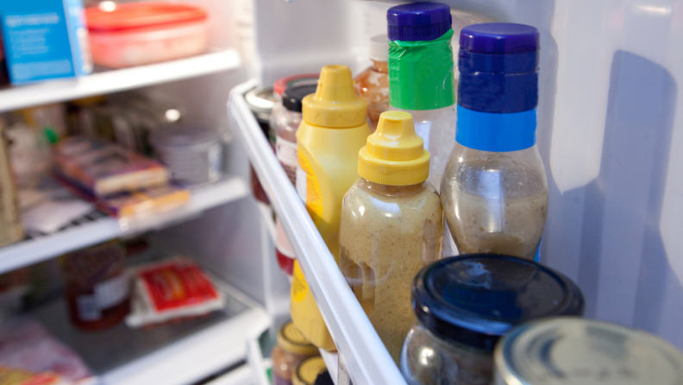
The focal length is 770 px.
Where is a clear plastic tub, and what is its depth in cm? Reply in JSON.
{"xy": [190, 152], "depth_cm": 106.6}
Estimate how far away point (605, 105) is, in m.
0.453
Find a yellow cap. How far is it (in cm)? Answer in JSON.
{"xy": [394, 153], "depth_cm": 44.7}
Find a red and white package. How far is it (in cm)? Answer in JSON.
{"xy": [172, 293], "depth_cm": 118.0}
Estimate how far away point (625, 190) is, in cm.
44.9
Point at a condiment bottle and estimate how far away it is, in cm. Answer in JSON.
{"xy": [391, 227], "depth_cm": 45.5}
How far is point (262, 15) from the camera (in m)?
0.764
